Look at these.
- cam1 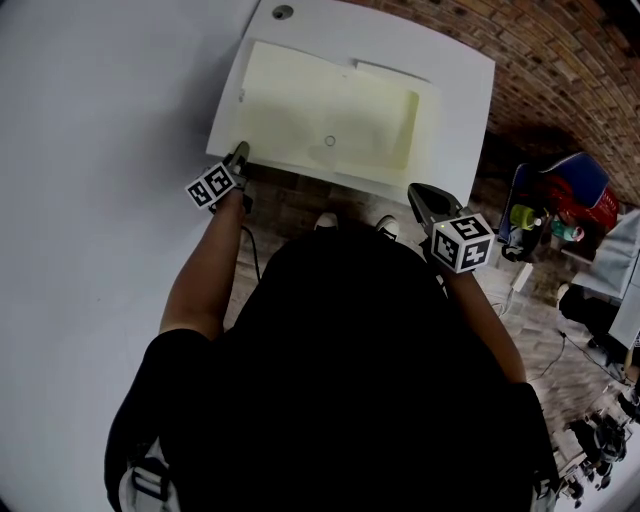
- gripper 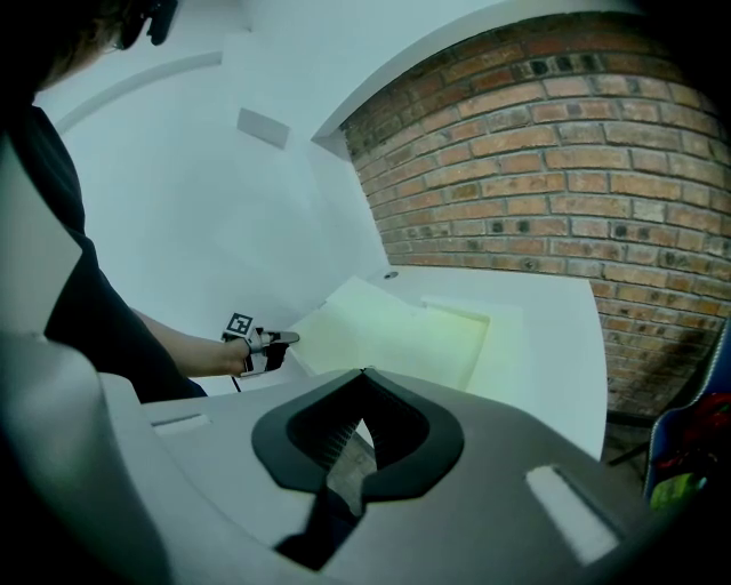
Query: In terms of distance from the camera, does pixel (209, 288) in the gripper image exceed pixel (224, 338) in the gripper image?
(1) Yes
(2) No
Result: (1)
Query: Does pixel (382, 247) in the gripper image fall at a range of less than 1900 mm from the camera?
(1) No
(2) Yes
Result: (2)
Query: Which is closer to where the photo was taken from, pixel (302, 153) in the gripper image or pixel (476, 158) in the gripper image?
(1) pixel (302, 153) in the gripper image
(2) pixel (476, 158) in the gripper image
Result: (2)
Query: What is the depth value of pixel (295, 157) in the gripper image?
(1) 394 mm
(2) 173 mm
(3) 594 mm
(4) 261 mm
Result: (3)
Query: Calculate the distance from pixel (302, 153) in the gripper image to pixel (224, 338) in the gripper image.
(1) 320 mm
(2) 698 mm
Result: (2)
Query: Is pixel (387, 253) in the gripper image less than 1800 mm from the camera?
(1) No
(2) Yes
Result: (2)
